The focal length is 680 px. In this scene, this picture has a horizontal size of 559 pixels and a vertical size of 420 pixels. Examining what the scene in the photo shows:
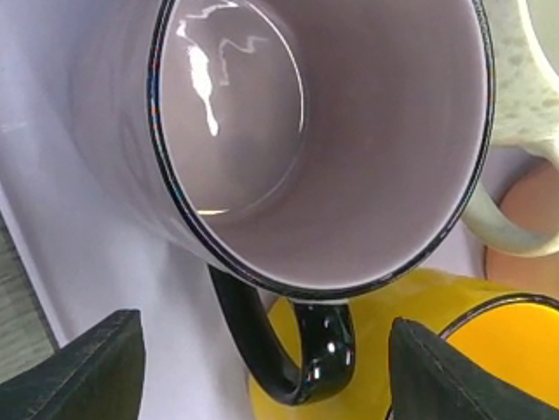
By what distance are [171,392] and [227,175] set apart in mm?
76

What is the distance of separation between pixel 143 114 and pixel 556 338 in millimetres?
140

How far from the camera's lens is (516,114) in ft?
0.621

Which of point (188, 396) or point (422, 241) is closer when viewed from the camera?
point (422, 241)

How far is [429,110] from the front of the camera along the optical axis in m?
0.178

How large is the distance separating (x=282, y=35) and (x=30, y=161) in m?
0.088

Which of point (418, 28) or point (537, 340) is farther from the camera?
point (537, 340)

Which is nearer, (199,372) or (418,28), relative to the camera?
(418,28)

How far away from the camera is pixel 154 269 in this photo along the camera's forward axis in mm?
222

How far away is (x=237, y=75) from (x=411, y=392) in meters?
0.132

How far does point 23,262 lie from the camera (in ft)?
0.637

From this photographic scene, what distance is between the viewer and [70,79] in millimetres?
202

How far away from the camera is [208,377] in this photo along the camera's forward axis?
0.235 meters

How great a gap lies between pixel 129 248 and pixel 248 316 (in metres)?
0.048

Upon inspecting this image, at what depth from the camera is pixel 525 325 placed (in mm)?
195

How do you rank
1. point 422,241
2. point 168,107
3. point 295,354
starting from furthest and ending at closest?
point 168,107 → point 295,354 → point 422,241

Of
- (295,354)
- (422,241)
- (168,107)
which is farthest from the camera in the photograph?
(168,107)

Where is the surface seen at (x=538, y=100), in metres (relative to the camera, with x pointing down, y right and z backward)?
(-0.029, 0.068, -0.182)

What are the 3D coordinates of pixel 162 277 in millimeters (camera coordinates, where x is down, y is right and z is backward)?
(22, -38, -223)

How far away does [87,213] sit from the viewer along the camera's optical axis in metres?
0.209

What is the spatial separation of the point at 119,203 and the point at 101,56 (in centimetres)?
5.8

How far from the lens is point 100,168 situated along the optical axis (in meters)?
0.190

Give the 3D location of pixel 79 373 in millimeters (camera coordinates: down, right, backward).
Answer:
(25, -31, -103)
